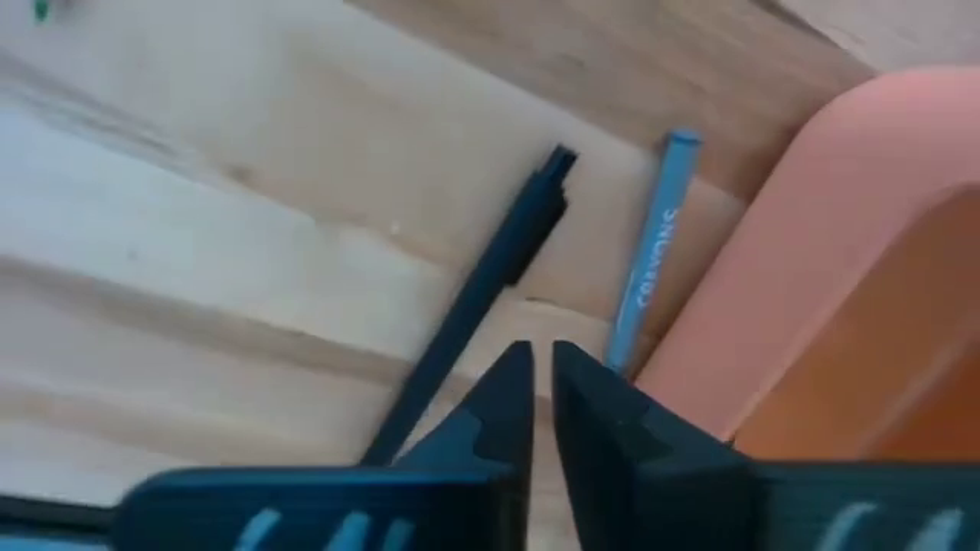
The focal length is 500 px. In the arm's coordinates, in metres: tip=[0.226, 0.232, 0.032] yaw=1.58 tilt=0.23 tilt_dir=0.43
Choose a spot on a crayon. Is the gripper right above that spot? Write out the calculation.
Crayon: pixel (651, 283)
Spot straight below the gripper: (522, 266)
Gap right in the picture ≈ 0.042 m
Gap up in the picture ≈ -0.012 m
Picture right, in the arm's axes = (cos(yaw), sin(yaw)) = (cos(1.58), sin(1.58)) = (-0.009, 1.000)
Picture up, in the arm's axes = (-sin(yaw), cos(yaw)) = (-1.000, -0.009)
Move = gap right · picture right + gap up · picture up = 0.042 · (-0.009, 1.000) + (-0.012) · (-1.000, -0.009) = (0.012, 0.042) m
Target = tip + move = (0.226, 0.232) + (0.012, 0.042) = (0.238, 0.274) m
Distance to move = √(0.012² + 0.042²) = 0.044 m
Lined up (within 0.02 m)? 0.044 ≥ 0.02, so no
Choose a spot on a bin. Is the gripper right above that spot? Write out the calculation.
Bin: pixel (836, 262)
Spot straight below the gripper: (522, 266)
Gap right in the picture ≈ 0.063 m
Gap up in the picture ≈ 0.019 m
Picture right, in the arm's axes = (cos(yaw), sin(yaw)) = (cos(1.58), sin(1.58)) = (-0.009, 1.000)
Picture up, in the arm's axes = (-sin(yaw), cos(yaw)) = (-1.000, -0.009)
Move = gap right · picture right + gap up · picture up = 0.063 · (-0.009, 1.000) + 0.019 · (-1.000, -0.009) = (-0.020, 0.063) m
Target = tip + move = (0.226, 0.232) + (-0.020, 0.063) = (0.206, 0.295) m
Distance to move = √((-0.020)² + 0.063²) = 0.066 m
Lined up (within 0.02 m)? 0.066 ≥ 0.02, so no
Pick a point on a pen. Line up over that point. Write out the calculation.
Pen: pixel (476, 299)
Spot straight below the gripper: (522, 266)
Gap right in the picture ≈ -0.014 m
Gap up in the picture ≈ -0.010 m
Picture right, in the arm's axes = (cos(yaw), sin(yaw)) = (cos(1.58), sin(1.58)) = (-0.009, 1.000)
Picture up, in the arm's axes = (-sin(yaw), cos(yaw)) = (-1.000, -0.009)
Move = gap right · picture right + gap up · picture up = -0.014 · (-0.009, 1.000) + (-0.010) · (-1.000, -0.009) = (0.010, -0.014) m
Target = tip + move = (0.226, 0.232) + (0.010, -0.014) = (0.236, 0.218) m
Distance to move = √(0.010² + (-0.014)²) = 0.017 m
Already lined up (within 0.02 m)? 0.017 < 0.02, so yes
